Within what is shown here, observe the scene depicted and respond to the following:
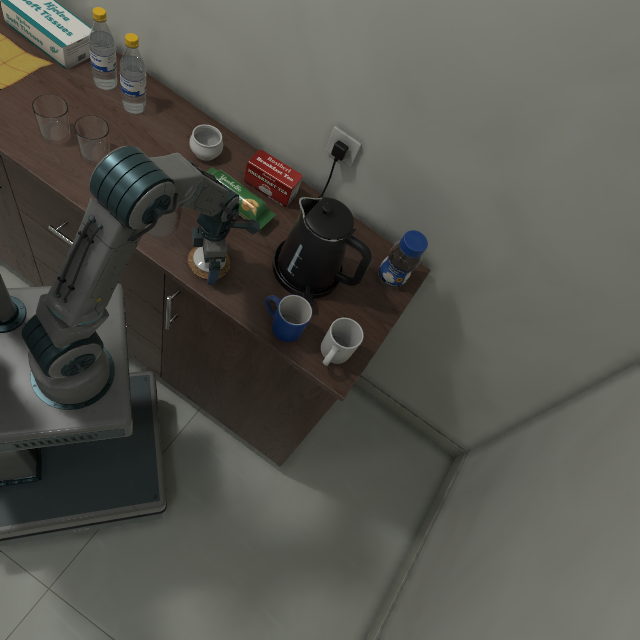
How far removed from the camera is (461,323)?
166.1 centimetres

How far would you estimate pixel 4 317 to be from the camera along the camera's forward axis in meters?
1.177

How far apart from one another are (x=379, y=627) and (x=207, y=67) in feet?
5.759

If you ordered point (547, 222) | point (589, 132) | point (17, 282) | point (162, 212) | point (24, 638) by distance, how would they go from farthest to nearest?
point (17, 282), point (24, 638), point (547, 222), point (589, 132), point (162, 212)

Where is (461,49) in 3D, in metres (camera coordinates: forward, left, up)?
(1.100, -0.278, 0.532)

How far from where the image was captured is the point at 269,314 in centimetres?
135.6

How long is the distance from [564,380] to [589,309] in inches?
11.77

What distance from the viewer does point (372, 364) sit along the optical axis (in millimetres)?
2089

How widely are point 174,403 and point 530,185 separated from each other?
4.613 ft

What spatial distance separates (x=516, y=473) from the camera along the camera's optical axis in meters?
1.634

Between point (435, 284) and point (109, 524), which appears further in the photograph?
point (109, 524)

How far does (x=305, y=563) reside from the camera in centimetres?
189.2

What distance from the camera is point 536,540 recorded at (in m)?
1.296

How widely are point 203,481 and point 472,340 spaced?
1022mm

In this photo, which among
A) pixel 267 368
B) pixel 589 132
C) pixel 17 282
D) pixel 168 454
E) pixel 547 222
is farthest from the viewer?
pixel 17 282

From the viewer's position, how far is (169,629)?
5.594 ft

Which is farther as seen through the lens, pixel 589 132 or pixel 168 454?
pixel 168 454

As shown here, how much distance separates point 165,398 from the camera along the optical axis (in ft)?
6.651

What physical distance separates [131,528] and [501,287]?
4.479 feet

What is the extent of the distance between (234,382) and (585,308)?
0.962 meters

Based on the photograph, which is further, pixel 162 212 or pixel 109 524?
pixel 109 524

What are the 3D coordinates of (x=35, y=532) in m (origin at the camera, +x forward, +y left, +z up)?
(1.579, 0.803, -0.600)

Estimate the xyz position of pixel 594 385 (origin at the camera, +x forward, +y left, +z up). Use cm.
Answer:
(154.2, -75.6, -18.0)
